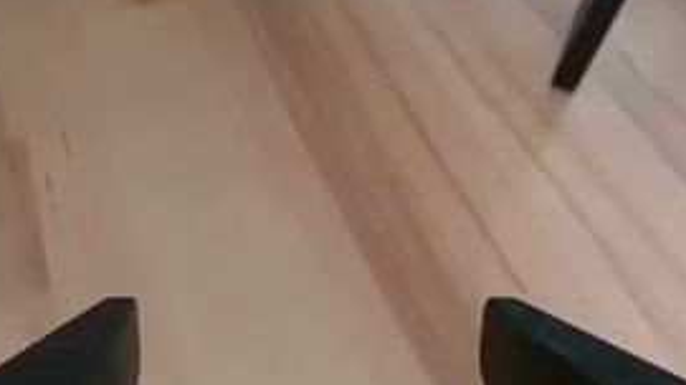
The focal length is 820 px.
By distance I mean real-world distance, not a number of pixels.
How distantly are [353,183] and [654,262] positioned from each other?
0.388ft

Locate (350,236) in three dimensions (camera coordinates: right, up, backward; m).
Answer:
(0.002, -0.016, -0.311)

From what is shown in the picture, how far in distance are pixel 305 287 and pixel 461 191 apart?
0.265ft

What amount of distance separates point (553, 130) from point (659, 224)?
57mm

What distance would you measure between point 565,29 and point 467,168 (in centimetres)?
11.2

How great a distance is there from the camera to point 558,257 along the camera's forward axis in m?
0.323

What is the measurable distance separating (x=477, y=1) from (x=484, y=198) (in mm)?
126

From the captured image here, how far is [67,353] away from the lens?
0.273ft

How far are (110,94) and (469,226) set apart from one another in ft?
0.509

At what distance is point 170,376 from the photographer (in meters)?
0.264

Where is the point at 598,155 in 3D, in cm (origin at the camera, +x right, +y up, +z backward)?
(10.6, 1.6, -36.1)

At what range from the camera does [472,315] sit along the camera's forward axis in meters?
0.300

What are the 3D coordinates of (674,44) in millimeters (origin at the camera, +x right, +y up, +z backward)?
(158, 72, -418)

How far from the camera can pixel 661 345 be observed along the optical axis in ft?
1.004

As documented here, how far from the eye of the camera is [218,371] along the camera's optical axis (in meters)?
0.268

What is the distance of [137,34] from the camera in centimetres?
36.0

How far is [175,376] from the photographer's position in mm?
264

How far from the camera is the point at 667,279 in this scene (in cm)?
32.5
